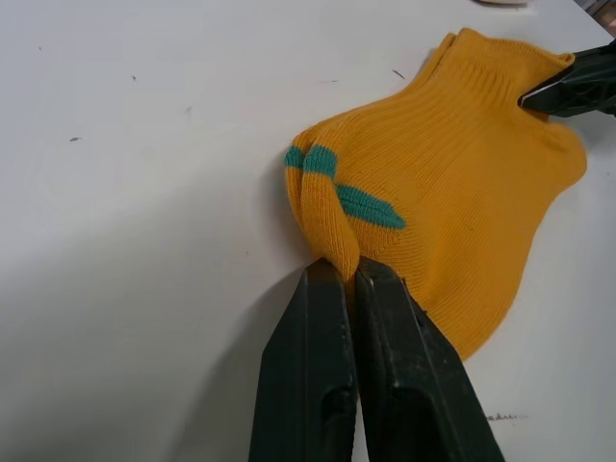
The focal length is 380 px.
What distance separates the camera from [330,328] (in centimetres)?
6.7

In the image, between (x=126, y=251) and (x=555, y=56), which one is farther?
(x=555, y=56)

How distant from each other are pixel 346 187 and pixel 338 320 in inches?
2.04

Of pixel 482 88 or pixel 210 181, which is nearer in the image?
pixel 210 181

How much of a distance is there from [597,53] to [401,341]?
9.08 inches

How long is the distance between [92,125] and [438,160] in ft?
0.37

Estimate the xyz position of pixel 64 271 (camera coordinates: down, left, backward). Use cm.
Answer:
(1.0, 5.2, -8.2)

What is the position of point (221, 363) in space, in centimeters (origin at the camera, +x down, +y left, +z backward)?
(3.0, 1.9, -8.5)

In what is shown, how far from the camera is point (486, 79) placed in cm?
18.8

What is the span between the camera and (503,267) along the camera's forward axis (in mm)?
127

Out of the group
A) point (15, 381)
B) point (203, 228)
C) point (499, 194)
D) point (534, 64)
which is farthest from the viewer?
point (534, 64)

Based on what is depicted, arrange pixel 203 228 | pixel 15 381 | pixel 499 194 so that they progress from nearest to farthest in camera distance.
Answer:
pixel 15 381 < pixel 203 228 < pixel 499 194

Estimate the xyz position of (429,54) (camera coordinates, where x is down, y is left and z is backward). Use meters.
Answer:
(-0.096, -0.069, -0.213)

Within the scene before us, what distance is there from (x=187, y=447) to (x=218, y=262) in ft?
0.13

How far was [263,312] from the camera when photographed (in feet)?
0.31

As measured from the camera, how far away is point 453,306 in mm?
110

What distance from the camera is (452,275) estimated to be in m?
0.12

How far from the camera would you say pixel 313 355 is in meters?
0.06

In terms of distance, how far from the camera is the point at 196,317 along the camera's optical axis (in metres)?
0.09

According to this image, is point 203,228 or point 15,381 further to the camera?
point 203,228

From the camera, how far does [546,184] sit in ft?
0.57
